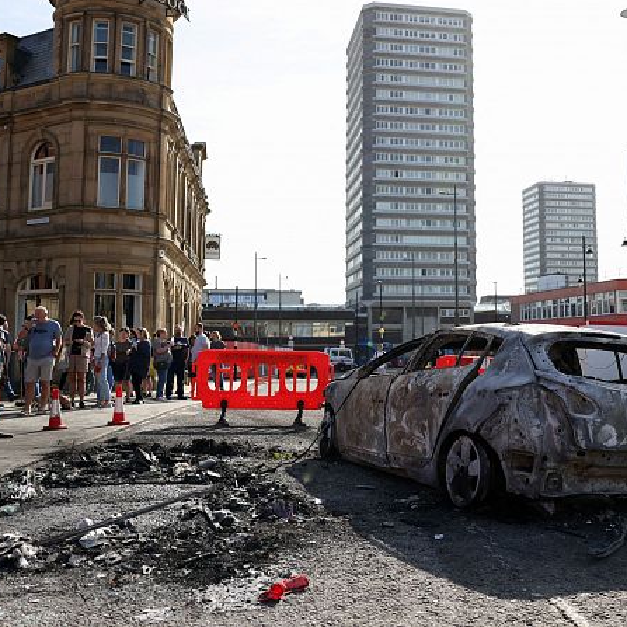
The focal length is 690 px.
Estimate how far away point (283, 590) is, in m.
3.33
